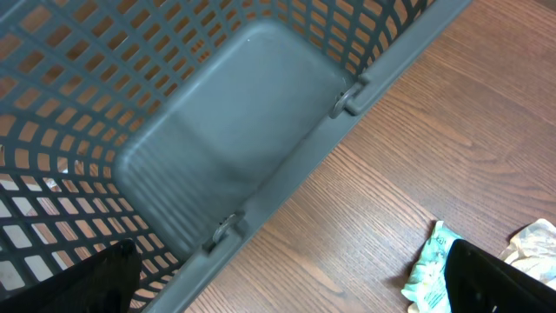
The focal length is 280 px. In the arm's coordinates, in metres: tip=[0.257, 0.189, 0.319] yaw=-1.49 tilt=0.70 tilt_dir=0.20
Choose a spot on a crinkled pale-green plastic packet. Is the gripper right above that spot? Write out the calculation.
Crinkled pale-green plastic packet: pixel (423, 290)
Where the gripper would land: (301, 234)
Offset right in the image ≈ 0.151 m
Offset up in the image ≈ -0.064 m
Image right, in the arm's axes = (cos(yaw), sin(yaw)) = (cos(-1.49), sin(-1.49)) = (0.081, -0.997)
Image up, in the arm's axes = (-sin(yaw), cos(yaw)) = (0.997, 0.081)
Move = offset right × image right + offset up × image up = 0.151 × (0.081, -0.997) + (-0.064) × (0.997, 0.081) = (-0.052, -0.156) m
Goal = tip + move = (0.257, 0.189) + (-0.052, -0.156) = (0.205, 0.033) m
Length of the move = √((-0.052)² + (-0.156)²) = 0.164 m
Lined up (within 0.02 m)? 0.164 ≥ 0.02, so no
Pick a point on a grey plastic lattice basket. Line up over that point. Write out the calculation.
Grey plastic lattice basket: pixel (182, 103)
Where the gripper would land: (301, 234)
Offset right in the image ≈ -0.186 m
Offset up in the image ≈ 0.201 m
Image right, in the arm's axes = (cos(yaw), sin(yaw)) = (cos(-1.49), sin(-1.49)) = (0.081, -0.997)
Image up, in the arm's axes = (-sin(yaw), cos(yaw)) = (0.997, 0.081)
Move = offset right × image right + offset up × image up = -0.186 × (0.081, -0.997) + 0.201 × (0.997, 0.081) = (0.185, 0.202) m
Goal = tip + move = (0.257, 0.189) + (0.185, 0.202) = (0.442, 0.391) m
Length of the move = √(0.185² + 0.202²) = 0.274 m
Lined up to begin with (within 0.02 m)? 0.274 ≥ 0.02, so no
